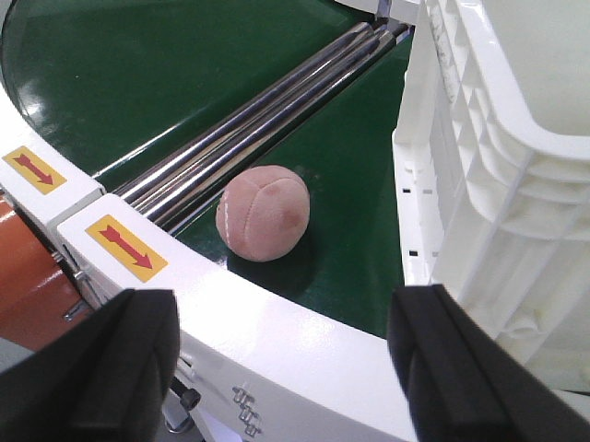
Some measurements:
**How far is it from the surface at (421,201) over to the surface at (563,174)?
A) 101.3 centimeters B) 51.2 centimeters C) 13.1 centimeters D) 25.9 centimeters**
D

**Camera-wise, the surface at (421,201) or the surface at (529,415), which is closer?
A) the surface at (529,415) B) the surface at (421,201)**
A

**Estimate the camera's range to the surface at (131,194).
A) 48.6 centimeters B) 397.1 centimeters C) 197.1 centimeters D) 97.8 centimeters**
A

